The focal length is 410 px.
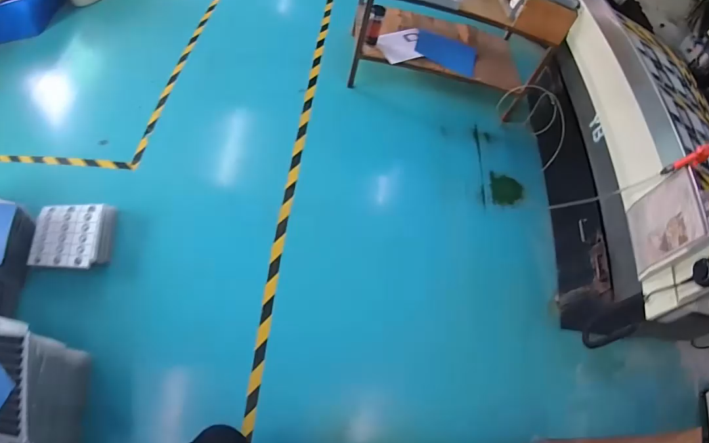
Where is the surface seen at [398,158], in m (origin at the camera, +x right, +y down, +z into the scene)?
(0.196, -0.280, 1.796)

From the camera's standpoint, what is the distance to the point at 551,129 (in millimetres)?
1783

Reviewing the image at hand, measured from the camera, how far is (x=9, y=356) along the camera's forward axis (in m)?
0.655

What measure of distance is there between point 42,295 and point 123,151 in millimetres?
704

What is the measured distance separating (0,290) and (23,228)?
25.5 centimetres

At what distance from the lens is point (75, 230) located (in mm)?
1222

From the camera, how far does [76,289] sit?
1200mm

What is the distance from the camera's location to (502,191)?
1809 millimetres

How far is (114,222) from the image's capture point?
134.9 cm

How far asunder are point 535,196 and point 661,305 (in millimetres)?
986

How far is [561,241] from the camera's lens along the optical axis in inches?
61.69

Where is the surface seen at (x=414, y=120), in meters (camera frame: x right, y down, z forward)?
(0.289, -0.485, 1.891)

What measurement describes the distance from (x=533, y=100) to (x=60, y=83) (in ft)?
8.138

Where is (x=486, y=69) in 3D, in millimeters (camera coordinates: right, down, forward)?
(674, -777, 1887)

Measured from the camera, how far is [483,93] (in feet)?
6.432

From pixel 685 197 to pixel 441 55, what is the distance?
4.186ft

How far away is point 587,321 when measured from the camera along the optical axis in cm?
123.6
